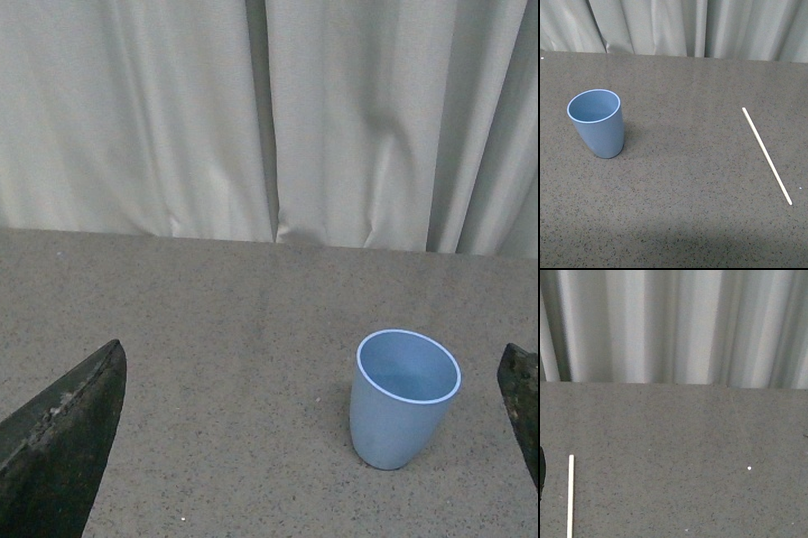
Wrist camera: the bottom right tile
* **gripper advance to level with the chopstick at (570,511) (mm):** 202
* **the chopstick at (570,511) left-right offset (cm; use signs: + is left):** 10.5
